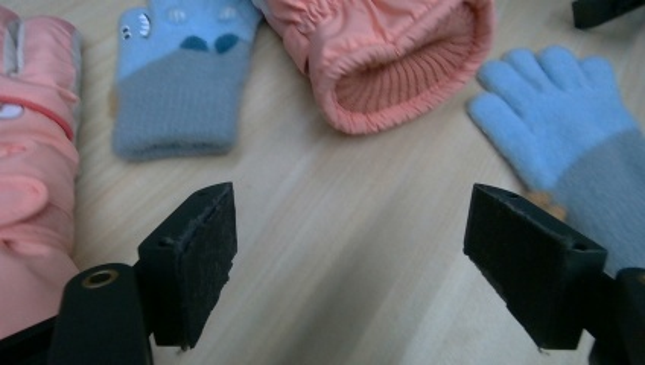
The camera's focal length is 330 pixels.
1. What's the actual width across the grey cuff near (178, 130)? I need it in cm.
5.4 cm
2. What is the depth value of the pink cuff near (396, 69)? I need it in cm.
15.0 cm
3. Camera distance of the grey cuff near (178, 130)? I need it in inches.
5.6 in
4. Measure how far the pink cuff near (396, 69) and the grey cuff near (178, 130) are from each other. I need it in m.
0.101 m
